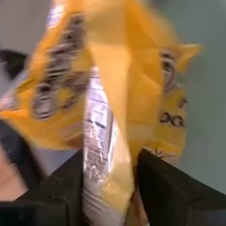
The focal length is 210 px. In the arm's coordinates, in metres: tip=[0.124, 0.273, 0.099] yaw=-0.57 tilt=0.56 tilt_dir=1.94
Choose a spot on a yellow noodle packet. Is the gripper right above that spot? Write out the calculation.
Yellow noodle packet: at (105, 99)
Where the gripper would land: (153, 138)
Gap right in the image ≈ 0.006 m (as if seen from straight overhead; perspective puts the point's pixel left of the landing spot)
Gap up in the image ≈ 0.028 m
Image right, in the arm's axes = (cos(yaw), sin(yaw)) = (cos(-0.57), sin(-0.57)) = (0.842, -0.540)
Image up, in the arm's axes = (-sin(yaw), cos(yaw)) = (0.540, 0.842)
Move = gap right * image right + gap up * image up = 0.006 * (0.842, -0.540) + 0.028 * (0.540, 0.842) = (0.020, 0.020) m
Goal = tip + move = (0.124, 0.273) + (0.020, 0.020) = (0.144, 0.293) m
Length of the move = sqrt(0.020^2 + 0.020^2) = 0.028 m
Lined up (within 0.02 m)? 0.028 >= 0.02, so no
